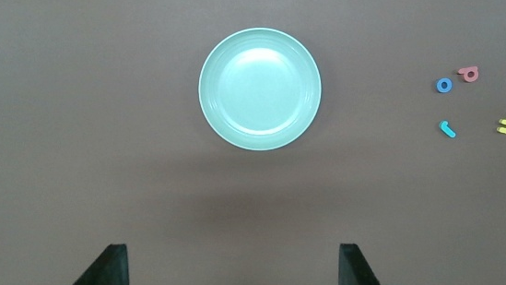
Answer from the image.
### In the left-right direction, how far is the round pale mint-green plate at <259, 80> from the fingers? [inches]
right 0.5 inches

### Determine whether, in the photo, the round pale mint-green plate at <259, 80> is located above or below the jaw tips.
above

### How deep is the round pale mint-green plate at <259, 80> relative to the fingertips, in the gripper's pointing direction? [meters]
approx. 0.440 meters

